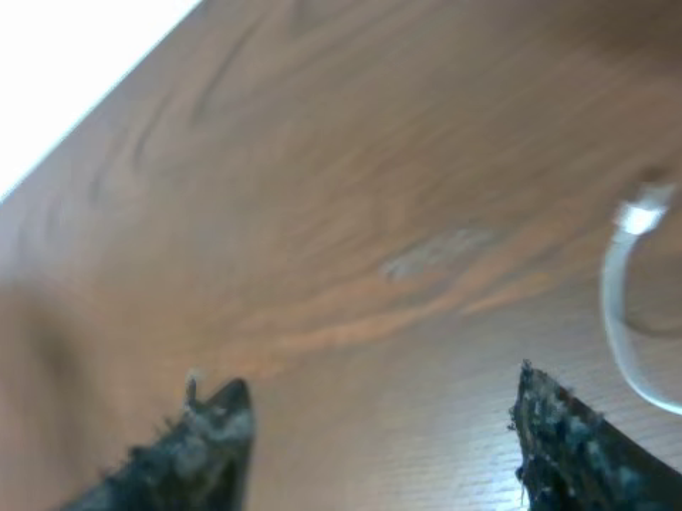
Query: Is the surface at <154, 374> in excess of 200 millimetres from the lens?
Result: yes
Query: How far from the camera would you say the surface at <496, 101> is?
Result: roughly 275 millimetres
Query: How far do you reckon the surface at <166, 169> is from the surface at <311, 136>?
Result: roughly 183 millimetres
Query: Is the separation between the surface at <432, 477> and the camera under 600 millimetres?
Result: yes
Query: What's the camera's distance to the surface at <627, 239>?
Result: roughly 234 millimetres
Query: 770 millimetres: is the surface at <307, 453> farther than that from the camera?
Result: no
